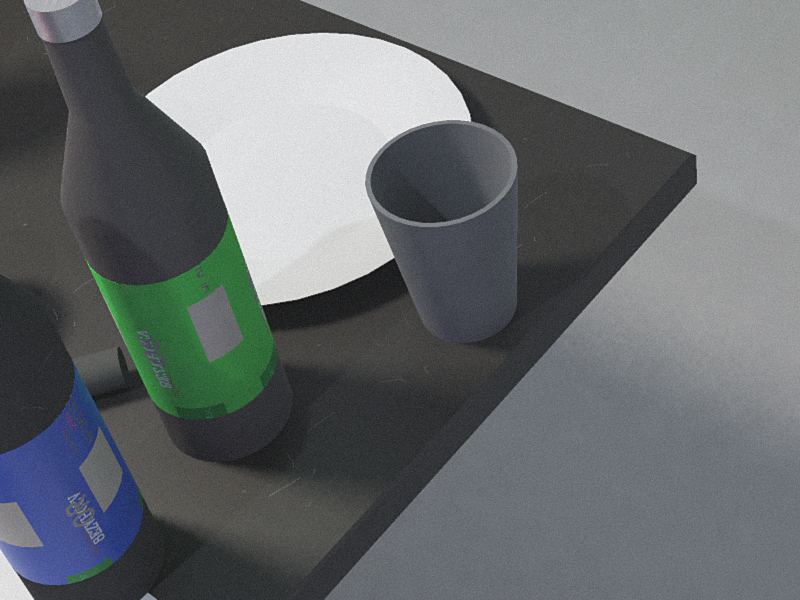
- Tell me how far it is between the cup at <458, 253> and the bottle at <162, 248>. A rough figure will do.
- approx 0.17 meters
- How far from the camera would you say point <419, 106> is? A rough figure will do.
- Somewhere near 1.01 meters.
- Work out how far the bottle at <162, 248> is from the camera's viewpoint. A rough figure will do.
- That's 0.73 meters.
